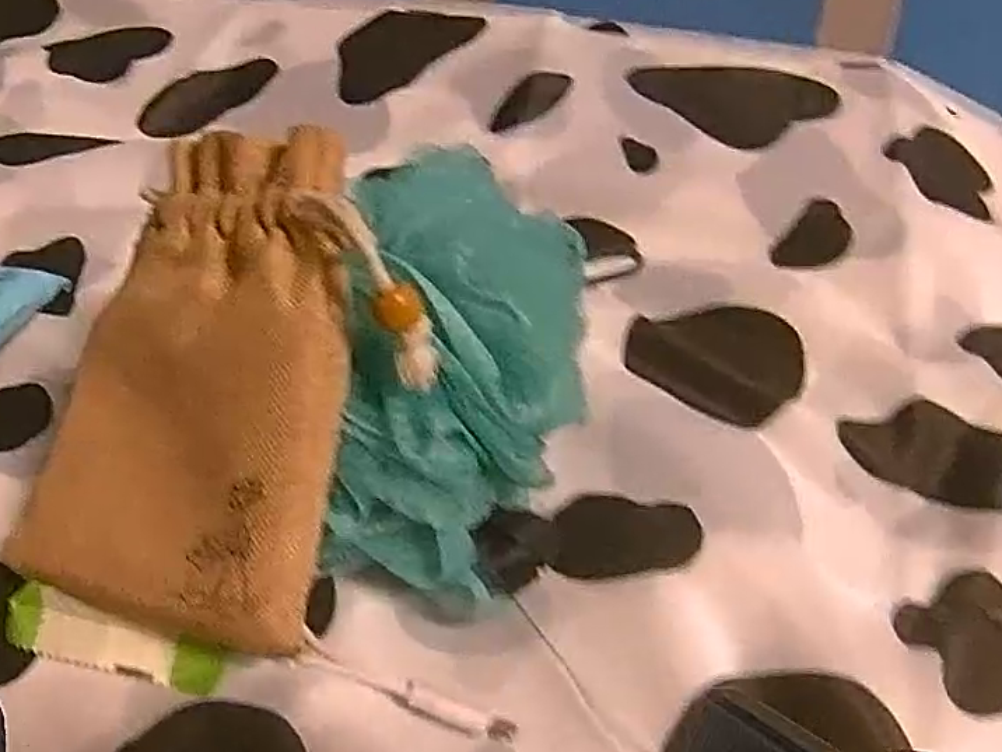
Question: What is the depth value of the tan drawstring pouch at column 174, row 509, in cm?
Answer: Close to 26.2 centimeters.

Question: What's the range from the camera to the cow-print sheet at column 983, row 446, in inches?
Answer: About 13.1 inches from the camera.

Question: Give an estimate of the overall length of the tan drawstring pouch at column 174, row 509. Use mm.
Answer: around 129 millimeters

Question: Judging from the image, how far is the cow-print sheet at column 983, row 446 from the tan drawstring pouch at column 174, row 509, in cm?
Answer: 28.4 centimeters

